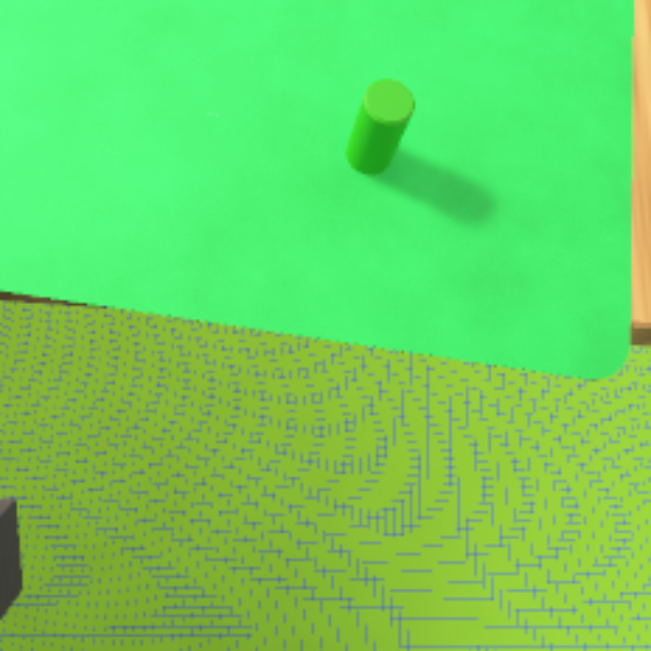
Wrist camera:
(1) Quick one: the surface at (x=183, y=635) or the cylinder near (x=380, y=127), which is farther out from the camera?
Solution: The surface at (x=183, y=635)
(2) Say the depth of the surface at (x=632, y=458). Use centimeters.
Solution: Around 106.0 cm
(3) Is the surface at (x=458, y=251) located more distant from the camera compared to the surface at (x=354, y=416)? (Y/N)
Solution: N
(4) Estimate the camera's range to the surface at (x=245, y=273). Use centimeters.
Solution: Around 36.1 cm
(5) Based on this photo, what's the distance between the surface at (x=183, y=635) and the cylinder near (x=380, y=127)? Use centimeters.
Solution: Around 73.2 cm
(6) Quick one: depth of the surface at (x=470, y=492)? Use centimeters.
Solution: Around 102.6 cm
